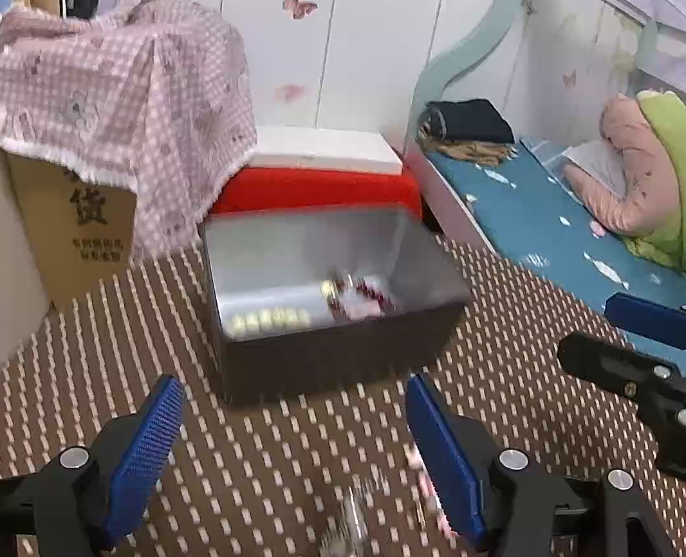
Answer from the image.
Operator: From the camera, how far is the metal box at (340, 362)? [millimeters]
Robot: 211 mm
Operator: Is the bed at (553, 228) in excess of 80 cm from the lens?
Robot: yes
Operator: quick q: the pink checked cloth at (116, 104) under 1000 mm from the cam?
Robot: yes
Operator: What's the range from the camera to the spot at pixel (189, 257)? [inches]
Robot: 12.1 in
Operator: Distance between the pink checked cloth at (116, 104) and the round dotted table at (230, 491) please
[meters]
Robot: 0.718 m
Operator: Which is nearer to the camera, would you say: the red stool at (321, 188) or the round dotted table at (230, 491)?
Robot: the round dotted table
